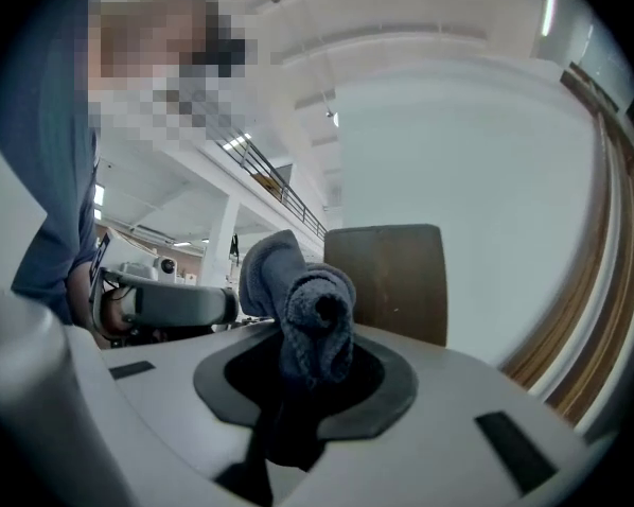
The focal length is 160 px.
Operator: camera to the post @ (x=221, y=237) distance pls
Robot: 1924 millimeters
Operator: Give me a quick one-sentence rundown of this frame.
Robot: A wide-angle view of a rolled grey-blue cloth held up over a white table, with a brown chair back behind it, a blurred-out person on the left and a railed upper level in the background.
Operator: camera to pixel (x=278, y=125) distance pls
Robot: 3769 millimeters
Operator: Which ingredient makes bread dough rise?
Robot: Yeast
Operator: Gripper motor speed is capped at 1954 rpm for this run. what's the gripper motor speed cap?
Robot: The cap is 1954 rpm.
Operator: Let me know whether pixel (x=193, y=200) is farther from the camera than 2000 millimeters.
Robot: yes
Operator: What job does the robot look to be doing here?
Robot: It seems to be handling a rolled-up towel over a table.
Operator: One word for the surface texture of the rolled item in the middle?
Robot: Fuzzy
